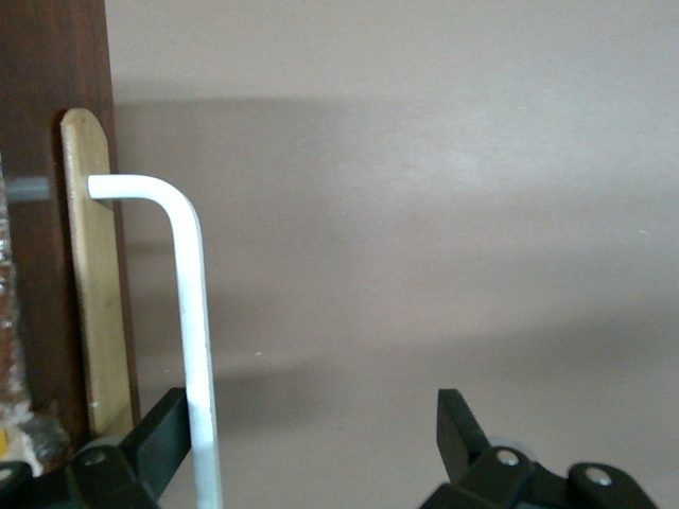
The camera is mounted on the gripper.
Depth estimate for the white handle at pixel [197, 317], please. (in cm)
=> 13.2 centimetres
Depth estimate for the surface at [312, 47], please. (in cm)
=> 27.5 centimetres
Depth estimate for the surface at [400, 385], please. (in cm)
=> 29.5 centimetres
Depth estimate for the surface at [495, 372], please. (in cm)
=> 30.3 centimetres
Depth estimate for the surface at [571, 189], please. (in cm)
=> 30.2 centimetres
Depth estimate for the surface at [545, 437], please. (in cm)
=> 31.1 centimetres
